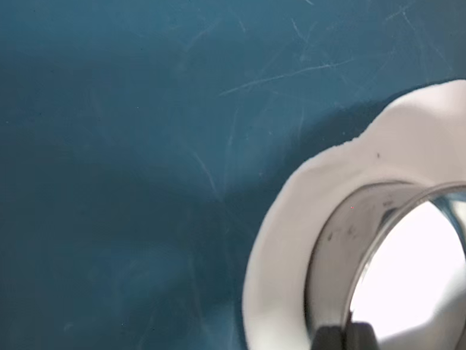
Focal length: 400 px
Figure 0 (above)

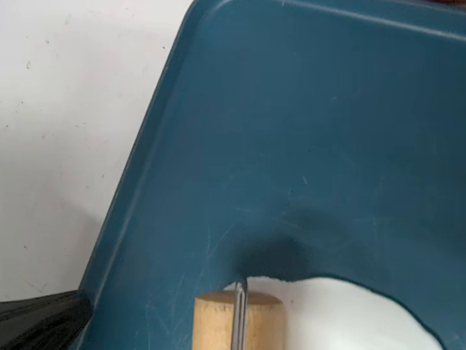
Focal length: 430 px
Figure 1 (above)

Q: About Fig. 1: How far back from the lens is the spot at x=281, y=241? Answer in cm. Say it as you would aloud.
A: twenty-two centimetres
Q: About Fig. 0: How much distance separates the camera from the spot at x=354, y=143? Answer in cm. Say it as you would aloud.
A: twelve centimetres
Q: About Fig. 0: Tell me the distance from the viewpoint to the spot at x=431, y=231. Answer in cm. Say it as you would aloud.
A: thirteen centimetres
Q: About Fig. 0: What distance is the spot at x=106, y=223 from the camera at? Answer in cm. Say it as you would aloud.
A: twelve centimetres
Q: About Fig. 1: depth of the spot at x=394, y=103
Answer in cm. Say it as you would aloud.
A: twenty centimetres
